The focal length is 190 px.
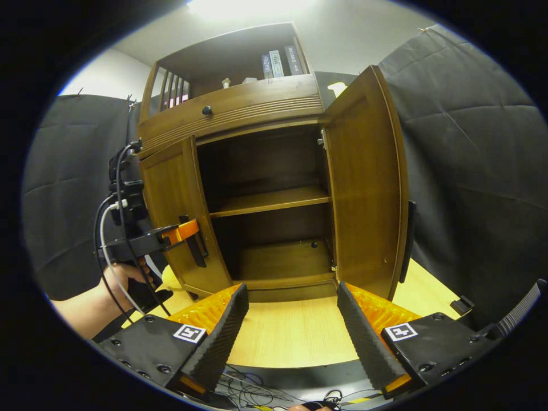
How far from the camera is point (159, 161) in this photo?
39.7cm

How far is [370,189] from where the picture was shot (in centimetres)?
21.2

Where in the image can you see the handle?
[197,242]

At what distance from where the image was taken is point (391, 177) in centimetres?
15.5

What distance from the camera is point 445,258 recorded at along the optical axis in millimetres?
678

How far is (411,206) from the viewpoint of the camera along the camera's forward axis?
0.480ft

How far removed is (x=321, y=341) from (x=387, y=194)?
475mm

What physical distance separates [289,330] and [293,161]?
716 mm

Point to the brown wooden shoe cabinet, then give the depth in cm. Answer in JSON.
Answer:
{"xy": [234, 111], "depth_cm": 39.6}

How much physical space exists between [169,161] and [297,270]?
0.55 metres

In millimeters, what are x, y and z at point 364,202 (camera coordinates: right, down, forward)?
(132, -5, 244)

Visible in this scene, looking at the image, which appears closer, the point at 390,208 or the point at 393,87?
the point at 390,208

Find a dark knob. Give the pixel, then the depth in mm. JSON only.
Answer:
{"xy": [206, 110], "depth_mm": 382}

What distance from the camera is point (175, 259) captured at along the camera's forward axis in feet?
1.69

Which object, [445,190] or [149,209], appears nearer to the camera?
[149,209]

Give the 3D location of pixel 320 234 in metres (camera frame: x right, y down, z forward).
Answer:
(0.218, 0.154, 0.830)

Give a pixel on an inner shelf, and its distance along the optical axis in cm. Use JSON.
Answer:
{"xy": [268, 201], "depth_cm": 52.5}

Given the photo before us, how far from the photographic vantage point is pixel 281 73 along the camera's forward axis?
0.48 m

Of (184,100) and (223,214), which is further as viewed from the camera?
(184,100)

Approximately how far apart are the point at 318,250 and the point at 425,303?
486mm

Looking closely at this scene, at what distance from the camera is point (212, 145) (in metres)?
0.50
